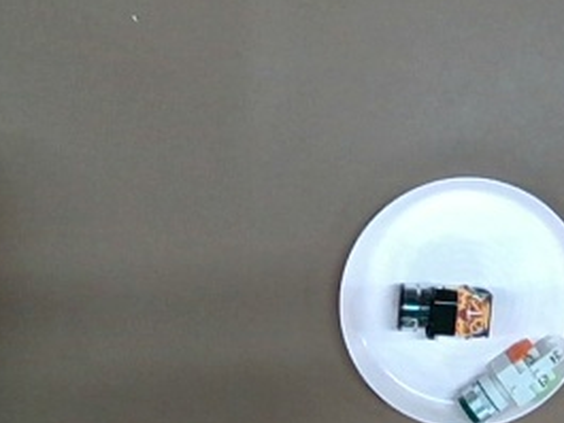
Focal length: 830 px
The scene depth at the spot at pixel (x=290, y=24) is 61.0cm.
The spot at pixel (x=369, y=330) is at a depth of 60.8cm.
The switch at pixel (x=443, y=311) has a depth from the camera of 57.4cm.
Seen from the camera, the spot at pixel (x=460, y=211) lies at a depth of 59.6cm.
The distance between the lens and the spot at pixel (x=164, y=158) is 62.6cm.
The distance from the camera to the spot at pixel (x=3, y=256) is 64.4cm.
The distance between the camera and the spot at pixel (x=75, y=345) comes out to 63.9cm.
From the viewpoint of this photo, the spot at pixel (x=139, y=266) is 63.1cm away.
